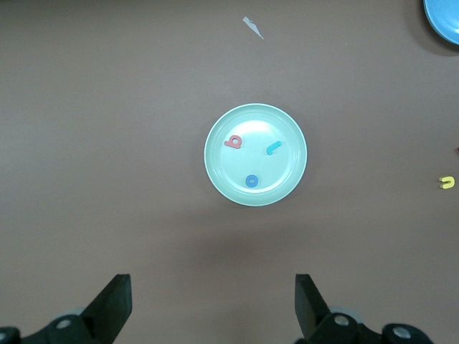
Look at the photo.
<question>Horizontal and vertical move so the jaws point at the green plate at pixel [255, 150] (centimetres)?</question>
<answer>right by 5.7, up by 7.7</answer>
<question>Find the distance between the green plate and the camera. I need it in centimetres.</question>
<answer>55.4</answer>
